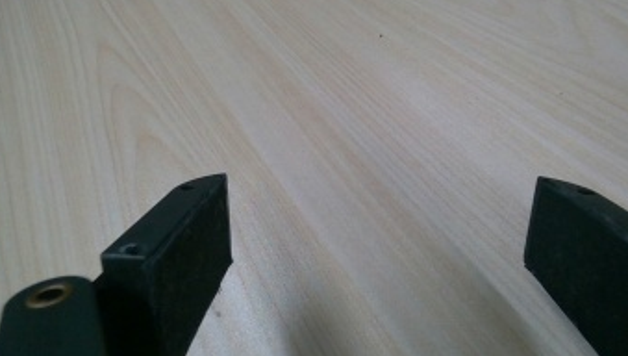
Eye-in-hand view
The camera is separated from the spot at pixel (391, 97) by 15.9 centimeters.
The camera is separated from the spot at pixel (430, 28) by 17.5 centimeters.
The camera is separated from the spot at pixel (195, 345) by 12.1 centimeters.
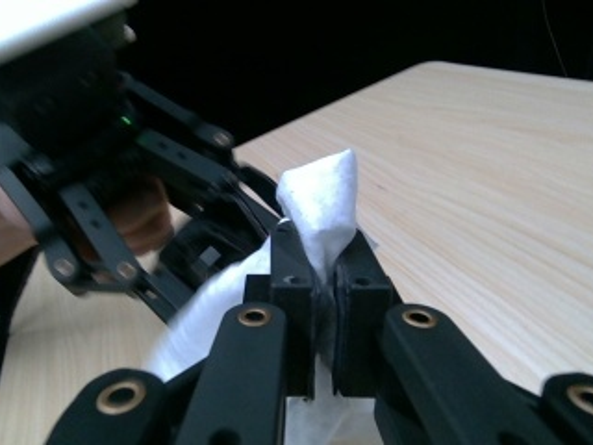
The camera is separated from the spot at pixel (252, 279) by 8.9 centimeters.
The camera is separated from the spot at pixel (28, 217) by 14.4 centimeters.
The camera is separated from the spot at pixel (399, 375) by 6.3 centimeters.
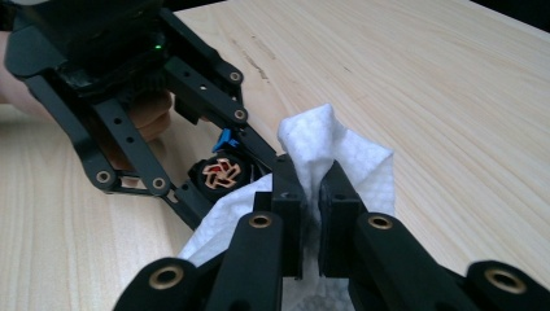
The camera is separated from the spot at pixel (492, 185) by 19.4 centimeters.
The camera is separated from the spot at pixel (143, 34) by 13.3 centimeters.
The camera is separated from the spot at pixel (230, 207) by 9.9 centimeters.
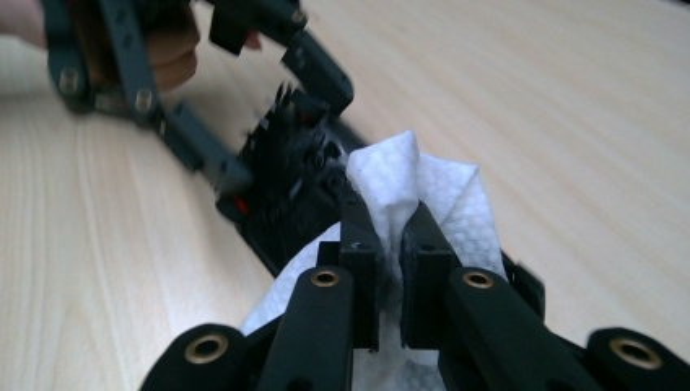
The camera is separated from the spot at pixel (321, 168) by 14.7 centimeters.
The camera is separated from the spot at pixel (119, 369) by 14.0 centimeters.
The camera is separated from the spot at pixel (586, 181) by 19.8 centimeters.
